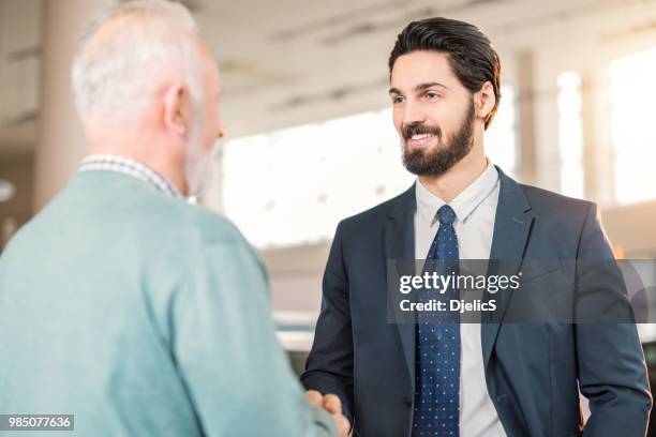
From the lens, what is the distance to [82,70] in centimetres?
125

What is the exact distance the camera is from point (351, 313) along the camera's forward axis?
6.10 ft

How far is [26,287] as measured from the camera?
1196 mm

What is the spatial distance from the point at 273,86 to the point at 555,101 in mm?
4841

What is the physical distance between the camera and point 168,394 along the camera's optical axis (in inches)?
43.8

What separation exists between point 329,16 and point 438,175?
9963 mm

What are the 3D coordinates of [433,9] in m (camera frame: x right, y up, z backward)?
(1.47, 2.92, -11.72)

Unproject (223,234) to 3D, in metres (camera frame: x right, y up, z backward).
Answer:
(-0.14, -0.02, -1.12)

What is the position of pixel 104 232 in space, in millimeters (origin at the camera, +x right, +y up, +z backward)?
(-303, -20, -1140)

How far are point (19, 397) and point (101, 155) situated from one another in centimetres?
36

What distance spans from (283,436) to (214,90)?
527 mm

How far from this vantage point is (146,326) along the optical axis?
3.60 feet

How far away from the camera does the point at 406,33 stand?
182 centimetres

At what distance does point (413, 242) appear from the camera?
183cm

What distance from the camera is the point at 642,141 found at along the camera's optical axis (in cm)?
1327

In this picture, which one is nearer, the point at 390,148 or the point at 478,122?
the point at 478,122

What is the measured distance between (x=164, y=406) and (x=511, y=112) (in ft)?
46.0

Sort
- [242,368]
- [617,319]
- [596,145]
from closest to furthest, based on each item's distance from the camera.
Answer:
[242,368], [617,319], [596,145]

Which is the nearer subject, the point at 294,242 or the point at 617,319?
the point at 617,319

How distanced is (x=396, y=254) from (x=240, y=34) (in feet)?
35.3

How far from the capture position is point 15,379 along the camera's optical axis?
1.20 meters

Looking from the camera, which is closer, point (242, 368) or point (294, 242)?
point (242, 368)

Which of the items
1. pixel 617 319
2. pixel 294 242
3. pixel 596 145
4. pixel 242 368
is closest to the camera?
pixel 242 368
